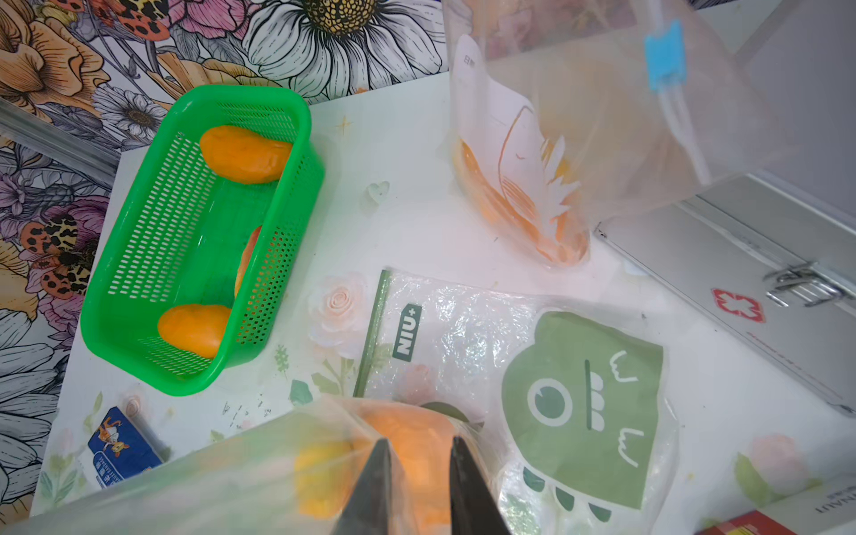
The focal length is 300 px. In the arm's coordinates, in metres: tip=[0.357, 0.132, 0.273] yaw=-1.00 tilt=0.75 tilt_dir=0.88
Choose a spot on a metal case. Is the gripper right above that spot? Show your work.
Metal case: at (763, 277)
Where the gripper would land: (483, 386)
Gap right in the image ~ 0.209 m
Gap up in the image ~ 0.083 m
Image right, in the arm's axes = (cos(yaw), sin(yaw)) = (cos(-1.00), sin(-1.00)) = (0.540, -0.841)
Image up, in the arm's axes = (-sin(yaw), cos(yaw)) = (0.841, 0.540)
Move = gap right * image right + gap up * image up = 0.209 * (0.540, -0.841) + 0.083 * (0.841, 0.540) = (0.183, -0.131) m
Goal = tip + move = (0.357, 0.132) + (0.183, -0.131) = (0.540, 0.001) m
Distance to move = sqrt(0.183**2 + (-0.131)**2) = 0.225 m
Lined up (within 0.02 m)? 0.225 >= 0.02, so no
